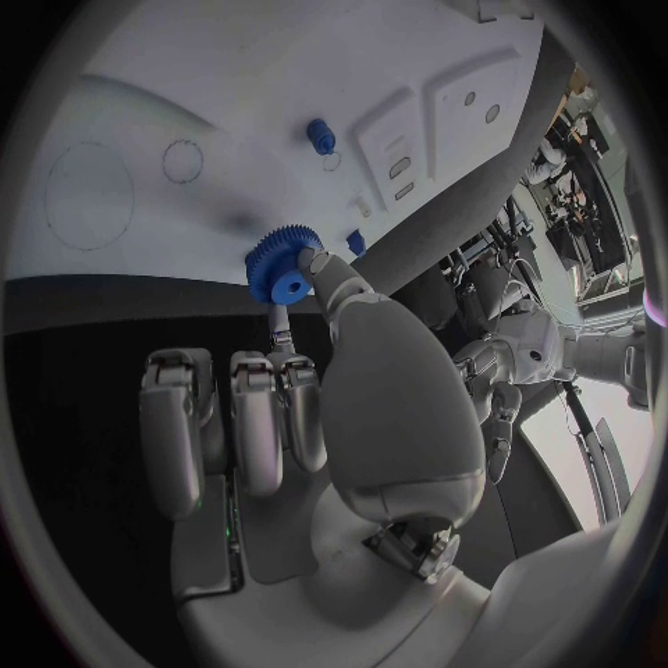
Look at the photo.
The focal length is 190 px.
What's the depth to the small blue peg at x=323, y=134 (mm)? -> 83 millimeters
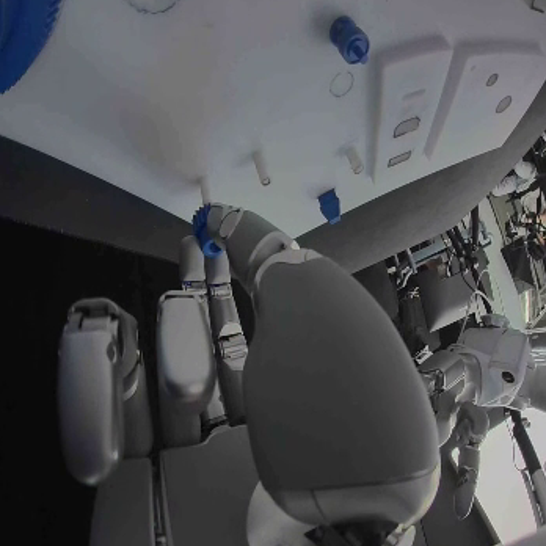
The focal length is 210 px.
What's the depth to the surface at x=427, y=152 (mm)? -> 168 millimeters
